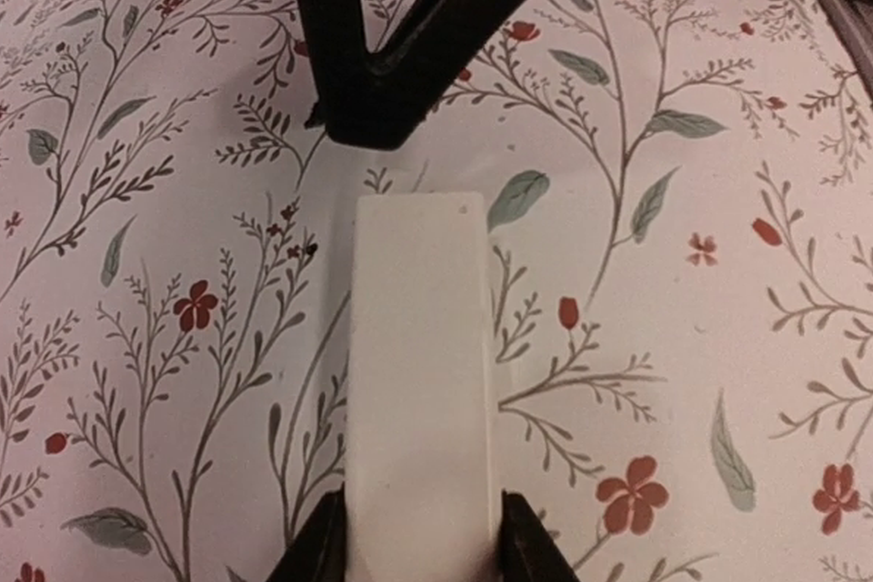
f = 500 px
I'm trying to aim at the matte floral cloth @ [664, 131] — tell me the sideways and up/down shift. Reply in plain English. To line the gripper up with the matte floral cloth, it should move 77 mm to the right and 63 mm up.
What two moves in the plane at right angles to the fingers would put the TCP in line with the detached white cover strip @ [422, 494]? Reply in plain English. Pointing the fingers straight at the detached white cover strip calls for a shift of 0 mm to the left and 15 mm up.
What forward advance puts the fingertips level with the matte floral cloth? Reply in plain English. In the pointing direction, the distance still to close between the jaws and the matte floral cloth is 85 mm.
